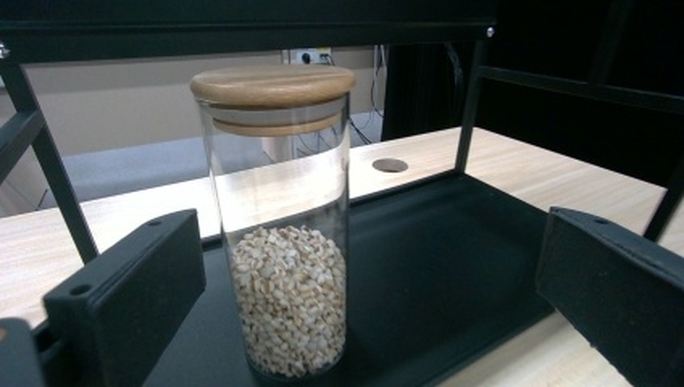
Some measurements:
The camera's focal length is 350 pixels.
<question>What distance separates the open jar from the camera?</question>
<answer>Not visible.</answer>
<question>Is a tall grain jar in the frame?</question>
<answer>Yep.</answer>
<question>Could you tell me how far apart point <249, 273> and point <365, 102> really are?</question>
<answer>199.9 centimetres.</answer>
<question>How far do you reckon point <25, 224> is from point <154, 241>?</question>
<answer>42.1 centimetres.</answer>
